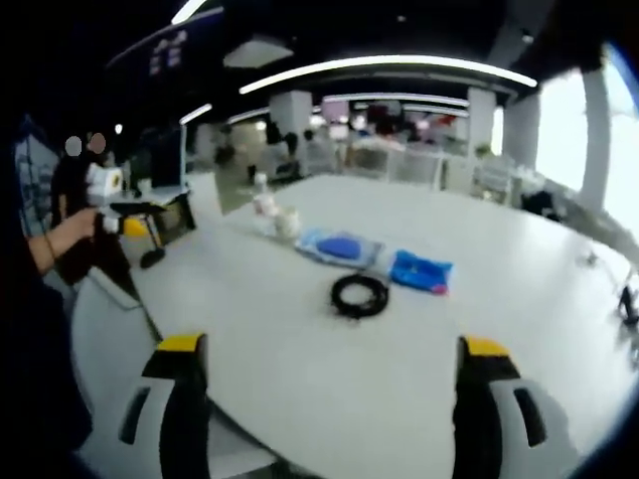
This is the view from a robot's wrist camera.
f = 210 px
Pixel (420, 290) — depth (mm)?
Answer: 378 millimeters.
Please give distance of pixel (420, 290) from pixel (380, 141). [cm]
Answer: ~208.6 centimeters
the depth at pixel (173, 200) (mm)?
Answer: 645 millimeters, roughly.
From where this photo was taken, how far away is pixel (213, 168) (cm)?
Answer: 475.8 centimeters from the camera.
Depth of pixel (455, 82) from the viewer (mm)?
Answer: Looks like 3512 millimeters.
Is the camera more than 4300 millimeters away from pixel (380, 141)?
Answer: No
